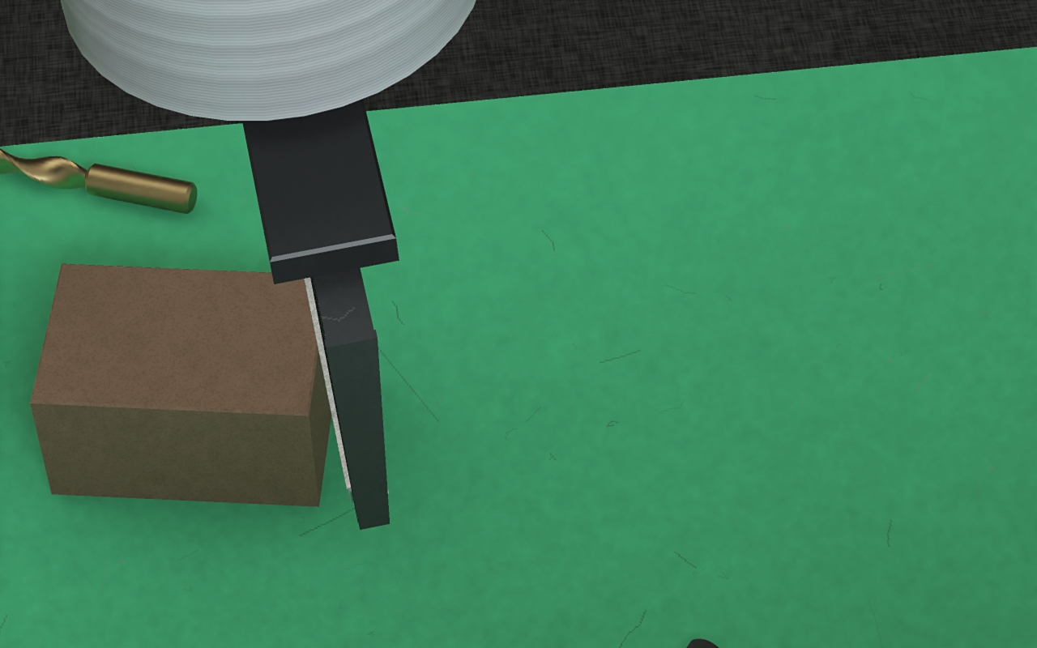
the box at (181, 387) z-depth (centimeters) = 89.4
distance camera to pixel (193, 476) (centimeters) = 91.7
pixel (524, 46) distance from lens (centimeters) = 224.5
